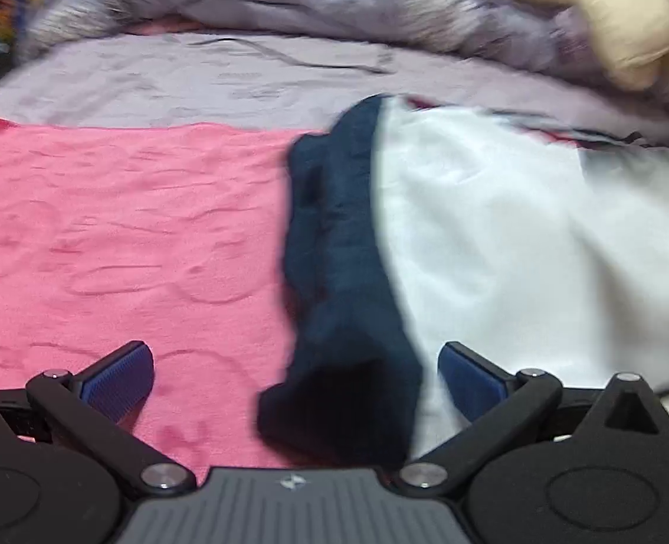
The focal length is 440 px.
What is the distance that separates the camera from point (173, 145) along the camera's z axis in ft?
1.01

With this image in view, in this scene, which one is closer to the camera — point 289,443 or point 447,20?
point 289,443

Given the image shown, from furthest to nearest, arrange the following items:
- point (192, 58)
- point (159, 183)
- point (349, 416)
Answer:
point (192, 58) > point (159, 183) > point (349, 416)

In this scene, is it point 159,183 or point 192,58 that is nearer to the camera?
point 159,183

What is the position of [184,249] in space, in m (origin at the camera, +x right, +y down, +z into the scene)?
(-0.073, -0.011, 0.207)

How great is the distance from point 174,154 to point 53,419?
259 millimetres

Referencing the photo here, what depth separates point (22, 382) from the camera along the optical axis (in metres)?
0.13

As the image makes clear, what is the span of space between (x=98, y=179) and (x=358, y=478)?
0.27 meters

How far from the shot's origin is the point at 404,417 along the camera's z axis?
11.8 cm

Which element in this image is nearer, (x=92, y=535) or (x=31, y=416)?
(x=92, y=535)

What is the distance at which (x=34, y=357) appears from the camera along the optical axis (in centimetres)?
14.2

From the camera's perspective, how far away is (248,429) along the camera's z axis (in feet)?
0.45

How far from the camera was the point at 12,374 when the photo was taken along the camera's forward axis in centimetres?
13.3

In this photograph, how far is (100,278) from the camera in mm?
183

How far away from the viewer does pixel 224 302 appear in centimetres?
18.2

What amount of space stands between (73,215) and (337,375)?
19.2 centimetres

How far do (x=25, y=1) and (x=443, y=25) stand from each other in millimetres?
1665

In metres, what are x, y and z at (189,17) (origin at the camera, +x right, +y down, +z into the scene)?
(-0.269, -0.483, 0.708)

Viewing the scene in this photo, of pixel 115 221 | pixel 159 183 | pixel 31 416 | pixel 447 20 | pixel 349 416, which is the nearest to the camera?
pixel 31 416

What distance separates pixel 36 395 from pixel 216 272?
4.86 inches

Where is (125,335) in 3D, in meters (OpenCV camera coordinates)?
(-0.082, 0.026, 0.159)

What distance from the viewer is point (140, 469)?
0.200 feet

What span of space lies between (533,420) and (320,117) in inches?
14.35
